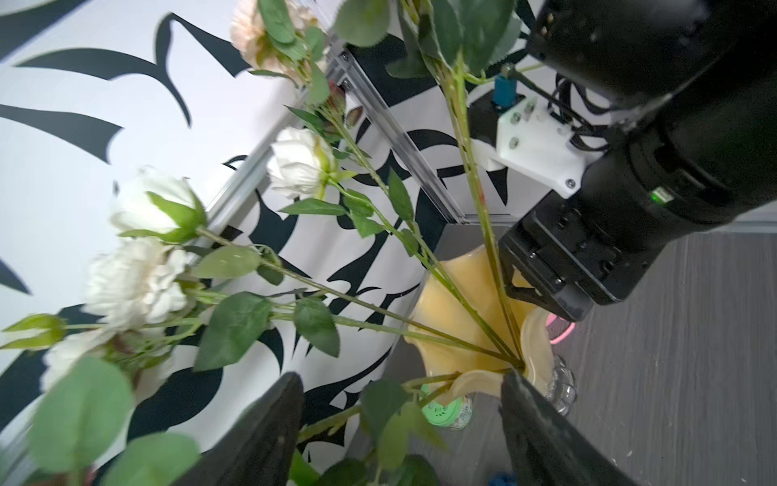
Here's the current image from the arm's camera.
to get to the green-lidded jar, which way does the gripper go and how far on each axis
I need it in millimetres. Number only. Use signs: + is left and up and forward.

(-80, -303, +173)

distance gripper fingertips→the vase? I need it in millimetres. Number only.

223

